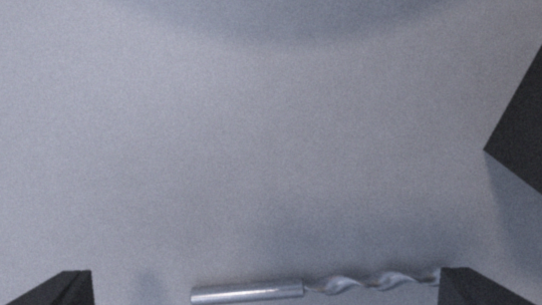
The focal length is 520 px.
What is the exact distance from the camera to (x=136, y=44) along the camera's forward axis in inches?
4.74

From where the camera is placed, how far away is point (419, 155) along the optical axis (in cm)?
12.7

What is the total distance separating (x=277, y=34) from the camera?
119 mm

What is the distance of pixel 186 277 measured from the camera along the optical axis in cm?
13.8

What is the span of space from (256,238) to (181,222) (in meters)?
0.020

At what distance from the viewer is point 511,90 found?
4.81 inches

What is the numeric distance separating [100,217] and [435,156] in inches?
3.36

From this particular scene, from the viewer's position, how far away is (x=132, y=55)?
12.1 cm

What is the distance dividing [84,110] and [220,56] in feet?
0.118

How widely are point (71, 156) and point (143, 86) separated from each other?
0.026 meters

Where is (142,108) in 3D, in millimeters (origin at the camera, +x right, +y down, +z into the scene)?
(-31, -11, 125)

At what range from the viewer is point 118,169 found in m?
0.129

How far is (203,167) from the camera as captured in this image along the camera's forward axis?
5.07 inches

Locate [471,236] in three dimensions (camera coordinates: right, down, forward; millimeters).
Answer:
(50, 21, 133)

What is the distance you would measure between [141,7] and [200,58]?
0.017 meters

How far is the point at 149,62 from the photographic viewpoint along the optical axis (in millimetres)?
122

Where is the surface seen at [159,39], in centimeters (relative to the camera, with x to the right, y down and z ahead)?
(-2.6, -2.6, 12.0)
